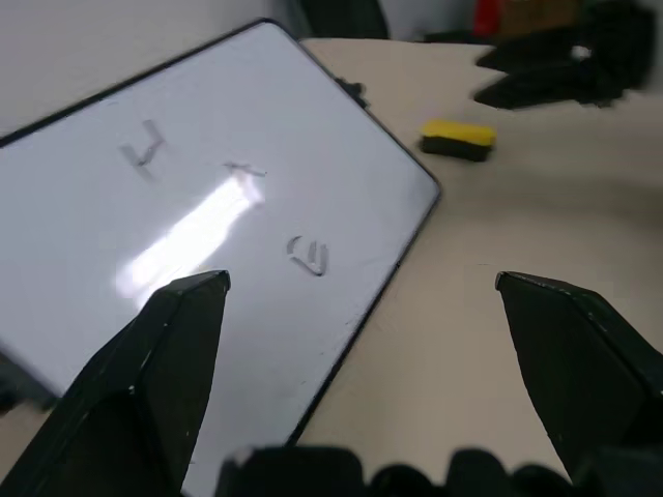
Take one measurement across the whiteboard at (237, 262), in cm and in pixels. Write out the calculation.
Real span ~ 19.4 cm
Edges: (53, 123), (346, 345)
Span in the image = sqrt((346 - 53)**2 + (345 - 123)**2) = 368 px
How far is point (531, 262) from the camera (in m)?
0.291
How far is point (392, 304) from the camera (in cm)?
27.2
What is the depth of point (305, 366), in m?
0.220
